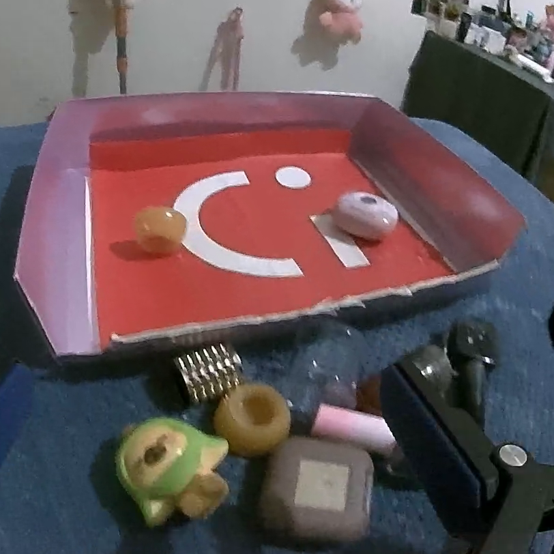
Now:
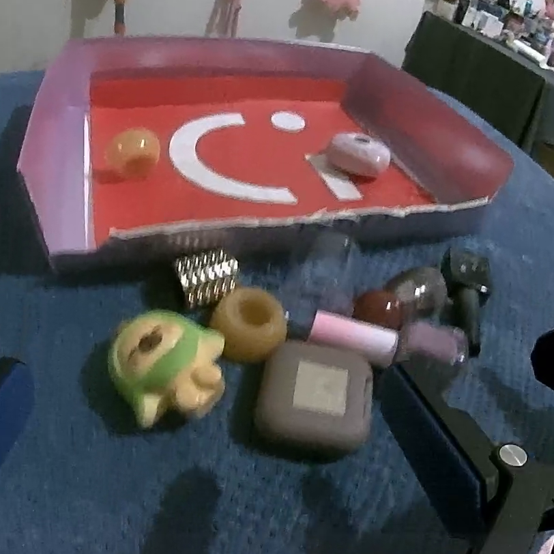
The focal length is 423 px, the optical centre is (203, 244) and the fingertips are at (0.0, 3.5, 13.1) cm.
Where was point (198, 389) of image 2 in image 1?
[202, 497]
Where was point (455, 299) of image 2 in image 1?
[461, 372]
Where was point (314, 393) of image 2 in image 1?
[316, 490]
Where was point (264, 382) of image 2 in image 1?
[267, 478]
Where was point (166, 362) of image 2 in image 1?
[170, 474]
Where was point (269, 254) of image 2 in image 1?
[274, 338]
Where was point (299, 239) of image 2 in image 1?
[303, 329]
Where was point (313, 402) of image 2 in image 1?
[314, 499]
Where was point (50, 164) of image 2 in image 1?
[50, 250]
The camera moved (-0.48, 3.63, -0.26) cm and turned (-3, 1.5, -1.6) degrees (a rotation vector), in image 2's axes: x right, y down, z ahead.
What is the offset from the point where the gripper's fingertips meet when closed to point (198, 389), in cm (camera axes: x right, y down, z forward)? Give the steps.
In image 1: (202, 497)
Lens distortion: too large to triangulate
Depth by eye ~ 15.0 cm
Right of the camera ~ -0.2 cm
Down from the camera ~ 5.4 cm
From the fingertips = (right, down, depth) - fingertips = (-0.2, 5.4, 15.0) - (0.0, 3.5, 13.1) = (-0.2, 1.9, 1.9) cm
Between the fingers? no
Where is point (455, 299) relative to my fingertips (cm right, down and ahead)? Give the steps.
In image 1: (461, 372)
Lens distortion: too large to triangulate
Depth by eye ~ 21.7 cm
Right of the camera ~ 15.0 cm
Down from the camera ~ 3.3 cm
From the fingertips = (right, down, depth) - fingertips = (15.0, 3.3, 21.7) - (0.0, 3.5, 13.1) = (15.0, -0.2, 8.6) cm
Between the fingers? no
